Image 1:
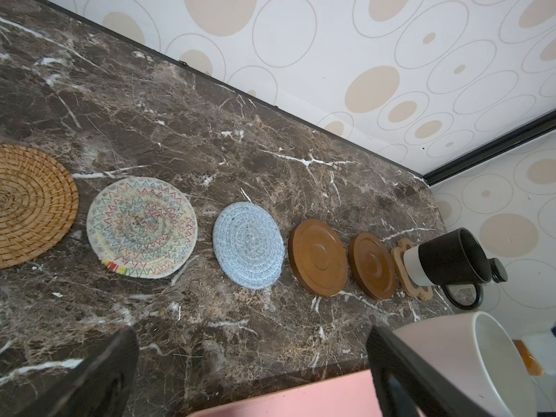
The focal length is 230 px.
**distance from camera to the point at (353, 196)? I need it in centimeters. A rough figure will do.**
49 cm

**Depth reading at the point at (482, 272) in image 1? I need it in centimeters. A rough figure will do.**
44 cm

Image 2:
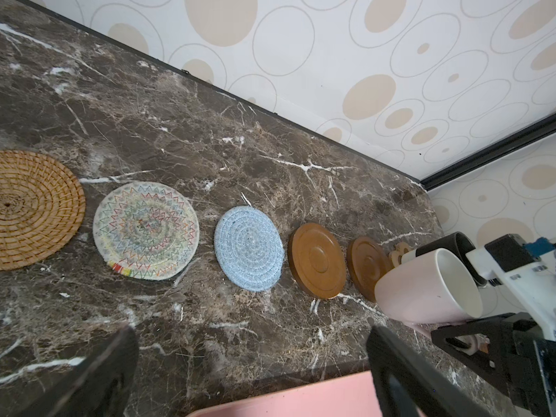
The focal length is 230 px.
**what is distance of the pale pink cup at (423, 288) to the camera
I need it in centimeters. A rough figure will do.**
31 cm

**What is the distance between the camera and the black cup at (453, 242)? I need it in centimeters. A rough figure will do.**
43 cm

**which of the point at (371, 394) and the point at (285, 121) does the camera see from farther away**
The point at (285, 121)

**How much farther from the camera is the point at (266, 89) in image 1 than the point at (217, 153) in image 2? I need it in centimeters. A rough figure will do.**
12 cm

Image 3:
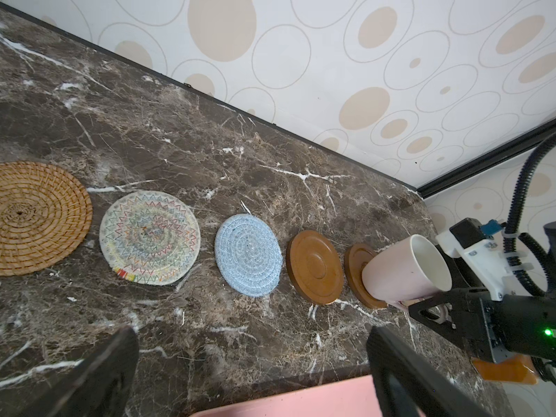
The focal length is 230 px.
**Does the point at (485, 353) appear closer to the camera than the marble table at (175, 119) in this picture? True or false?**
True

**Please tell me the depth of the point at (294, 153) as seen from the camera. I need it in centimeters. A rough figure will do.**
49 cm

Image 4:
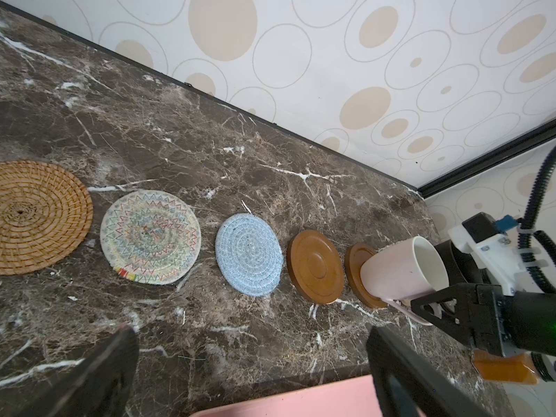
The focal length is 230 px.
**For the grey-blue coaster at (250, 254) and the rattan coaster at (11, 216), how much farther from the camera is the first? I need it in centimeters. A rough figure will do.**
13 cm

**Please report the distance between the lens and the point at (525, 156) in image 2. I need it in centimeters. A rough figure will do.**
67 cm

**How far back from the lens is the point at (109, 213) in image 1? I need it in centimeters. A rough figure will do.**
21 cm

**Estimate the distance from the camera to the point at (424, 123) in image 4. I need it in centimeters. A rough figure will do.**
60 cm

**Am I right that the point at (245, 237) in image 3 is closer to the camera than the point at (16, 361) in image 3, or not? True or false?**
False

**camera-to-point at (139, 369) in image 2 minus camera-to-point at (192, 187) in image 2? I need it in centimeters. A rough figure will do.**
-10 cm

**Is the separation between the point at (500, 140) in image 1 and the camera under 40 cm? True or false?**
False

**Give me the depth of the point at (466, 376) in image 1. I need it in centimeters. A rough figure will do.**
22 cm

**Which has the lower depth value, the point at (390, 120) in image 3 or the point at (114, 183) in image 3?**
The point at (114, 183) in image 3

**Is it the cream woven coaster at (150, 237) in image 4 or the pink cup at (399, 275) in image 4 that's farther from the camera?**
The pink cup

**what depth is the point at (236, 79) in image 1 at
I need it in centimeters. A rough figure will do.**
43 cm

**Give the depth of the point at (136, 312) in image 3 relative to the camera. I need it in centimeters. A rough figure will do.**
22 cm

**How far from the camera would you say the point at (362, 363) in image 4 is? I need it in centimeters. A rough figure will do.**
36 cm

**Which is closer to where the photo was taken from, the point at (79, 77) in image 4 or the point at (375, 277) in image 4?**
The point at (79, 77) in image 4

